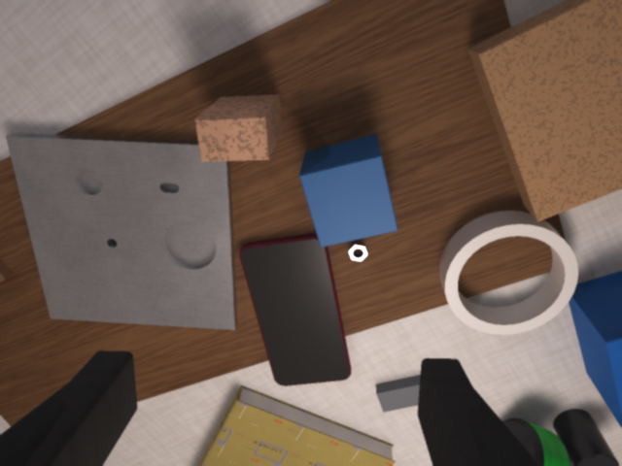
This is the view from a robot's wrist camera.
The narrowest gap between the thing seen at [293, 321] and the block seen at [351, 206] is 0.015 m.
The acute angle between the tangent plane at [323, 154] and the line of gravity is 0°.
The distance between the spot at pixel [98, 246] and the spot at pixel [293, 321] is 0.165 m.
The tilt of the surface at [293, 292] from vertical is 90°.
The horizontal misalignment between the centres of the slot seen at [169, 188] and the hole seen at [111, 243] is 0.069 m.
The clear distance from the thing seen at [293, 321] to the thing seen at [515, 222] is 0.083 m.
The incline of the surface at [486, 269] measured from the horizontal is 0°.
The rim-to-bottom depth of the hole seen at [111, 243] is 0.008 m.
